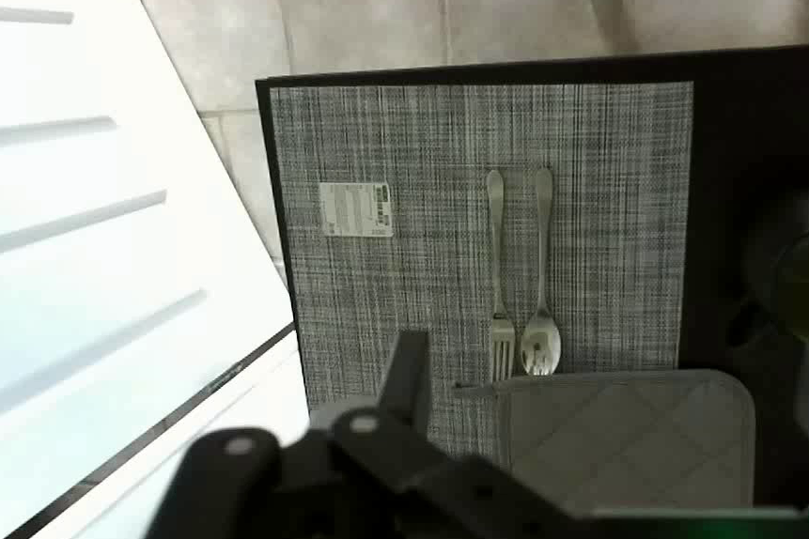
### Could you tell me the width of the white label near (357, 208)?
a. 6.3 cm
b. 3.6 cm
a.

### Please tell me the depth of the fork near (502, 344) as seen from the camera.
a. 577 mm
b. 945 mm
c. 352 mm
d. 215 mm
a.

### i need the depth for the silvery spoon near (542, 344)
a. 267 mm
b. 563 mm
b.

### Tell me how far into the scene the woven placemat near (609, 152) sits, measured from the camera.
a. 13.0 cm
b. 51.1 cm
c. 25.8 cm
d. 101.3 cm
b.

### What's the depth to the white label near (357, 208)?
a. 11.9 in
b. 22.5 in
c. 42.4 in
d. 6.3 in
b.

